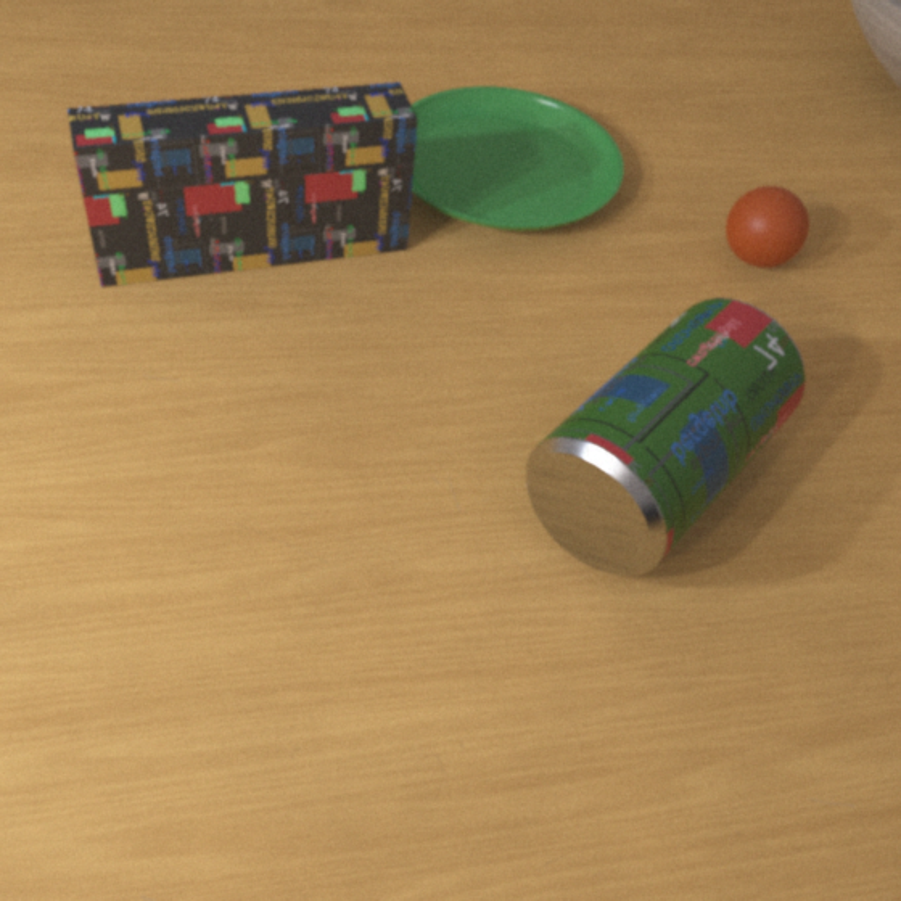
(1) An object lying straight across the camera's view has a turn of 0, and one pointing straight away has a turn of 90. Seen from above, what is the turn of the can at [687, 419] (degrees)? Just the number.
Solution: 50
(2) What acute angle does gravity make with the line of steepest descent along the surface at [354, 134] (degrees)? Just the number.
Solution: 0
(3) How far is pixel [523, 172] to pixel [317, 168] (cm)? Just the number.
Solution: 15.0
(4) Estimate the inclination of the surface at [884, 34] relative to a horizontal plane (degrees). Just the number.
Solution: 60
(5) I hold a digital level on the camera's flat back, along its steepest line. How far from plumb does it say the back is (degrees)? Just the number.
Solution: 49
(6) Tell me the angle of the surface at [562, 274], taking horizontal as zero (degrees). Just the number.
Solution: 0
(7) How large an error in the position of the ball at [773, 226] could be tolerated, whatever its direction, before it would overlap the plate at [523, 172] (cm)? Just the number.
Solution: 6.1
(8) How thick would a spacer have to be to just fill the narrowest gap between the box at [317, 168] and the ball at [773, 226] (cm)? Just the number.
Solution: 17.0
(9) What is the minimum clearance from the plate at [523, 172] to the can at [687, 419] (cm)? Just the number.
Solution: 10.6
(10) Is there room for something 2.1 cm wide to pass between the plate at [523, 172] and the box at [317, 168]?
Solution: No.
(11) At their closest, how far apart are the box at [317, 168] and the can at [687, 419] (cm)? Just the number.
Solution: 14.7
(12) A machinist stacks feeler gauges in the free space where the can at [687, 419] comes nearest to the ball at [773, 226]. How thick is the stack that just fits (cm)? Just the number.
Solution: 9.2
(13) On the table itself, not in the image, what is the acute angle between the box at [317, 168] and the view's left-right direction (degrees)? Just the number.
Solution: 17
